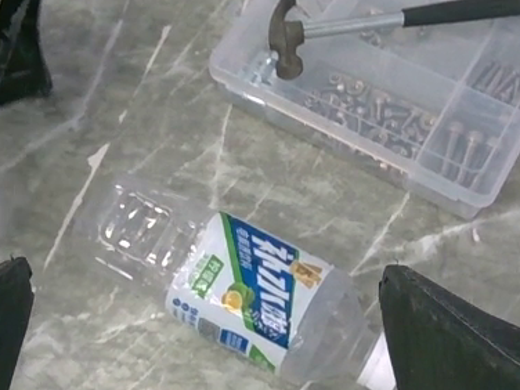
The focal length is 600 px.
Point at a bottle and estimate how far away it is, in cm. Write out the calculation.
Pixel: (256, 293)
Endpoints: (215, 341), (270, 235)
Size in the image = √((270 − 215)² + (341 − 235)²) = 119 px
Physical size ≈ 6.5 cm
Depth = focal length × physical size ÷ size in the image = 600 × 6.5 ÷ 119 = 32.8 cm
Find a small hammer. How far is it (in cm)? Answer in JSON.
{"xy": [509, 3], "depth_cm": 37.9}
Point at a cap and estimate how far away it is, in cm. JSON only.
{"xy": [375, 376], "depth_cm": 31.6}
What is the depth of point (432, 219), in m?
0.386
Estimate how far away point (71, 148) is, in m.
0.440
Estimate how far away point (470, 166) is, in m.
0.356
